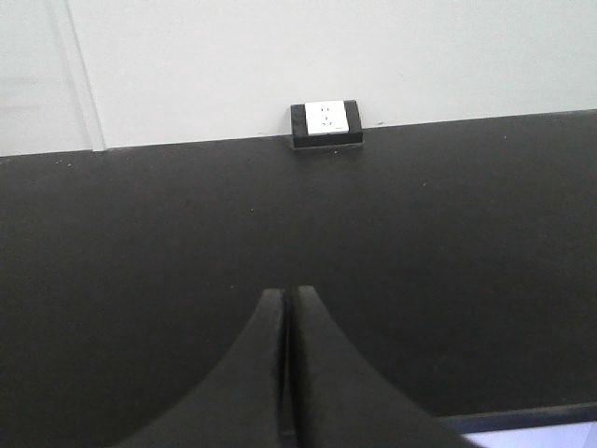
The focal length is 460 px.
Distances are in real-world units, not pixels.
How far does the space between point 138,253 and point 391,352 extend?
0.37m

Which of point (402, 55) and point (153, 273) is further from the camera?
point (402, 55)

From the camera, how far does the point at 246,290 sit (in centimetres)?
55.1

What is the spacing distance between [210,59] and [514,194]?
62.5 cm

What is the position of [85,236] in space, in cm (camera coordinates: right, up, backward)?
(-29.9, -4.9, -68.5)

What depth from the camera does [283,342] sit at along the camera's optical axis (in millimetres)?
90

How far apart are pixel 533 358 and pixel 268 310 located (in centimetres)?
42.2

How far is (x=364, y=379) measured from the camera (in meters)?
0.07

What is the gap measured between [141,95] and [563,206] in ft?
2.64

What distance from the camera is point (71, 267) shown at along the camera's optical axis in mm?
616

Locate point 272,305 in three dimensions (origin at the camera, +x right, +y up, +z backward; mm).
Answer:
(-3, -23, -106)

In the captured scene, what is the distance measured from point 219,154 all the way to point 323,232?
0.38m

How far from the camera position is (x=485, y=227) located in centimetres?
63.8

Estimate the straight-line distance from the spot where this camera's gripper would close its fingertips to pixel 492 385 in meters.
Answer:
0.37

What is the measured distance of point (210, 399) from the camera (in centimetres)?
6.9

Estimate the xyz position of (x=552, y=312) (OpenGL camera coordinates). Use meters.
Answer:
(0.278, -0.114, -0.484)

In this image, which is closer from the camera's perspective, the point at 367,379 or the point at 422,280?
the point at 367,379

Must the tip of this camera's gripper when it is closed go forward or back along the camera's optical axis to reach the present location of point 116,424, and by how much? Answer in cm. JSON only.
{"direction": "forward", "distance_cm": 28.0}

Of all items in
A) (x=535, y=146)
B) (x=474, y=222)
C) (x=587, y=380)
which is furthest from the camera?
(x=535, y=146)

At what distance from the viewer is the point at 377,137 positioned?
97.0cm

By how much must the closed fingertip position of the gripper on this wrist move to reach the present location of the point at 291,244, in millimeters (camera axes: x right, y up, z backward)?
(6, -26, -511)

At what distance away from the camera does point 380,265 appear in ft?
1.89

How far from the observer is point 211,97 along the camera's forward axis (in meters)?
0.98

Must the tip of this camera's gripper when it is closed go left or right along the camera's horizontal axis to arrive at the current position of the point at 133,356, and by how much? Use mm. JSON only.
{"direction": "left", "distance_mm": 156}

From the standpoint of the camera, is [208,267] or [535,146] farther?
[535,146]

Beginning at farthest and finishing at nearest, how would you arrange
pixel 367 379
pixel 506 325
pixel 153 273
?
pixel 153 273
pixel 506 325
pixel 367 379
